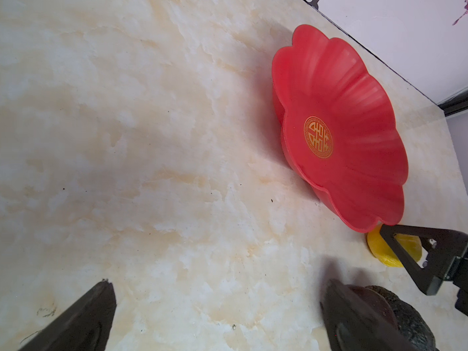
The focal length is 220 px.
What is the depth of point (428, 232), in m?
0.23
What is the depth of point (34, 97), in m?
0.16
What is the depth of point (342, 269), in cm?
27.8
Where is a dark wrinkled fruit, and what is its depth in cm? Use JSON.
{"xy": [414, 329], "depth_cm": 23.0}
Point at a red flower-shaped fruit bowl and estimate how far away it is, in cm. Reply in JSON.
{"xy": [341, 143], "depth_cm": 33.7}
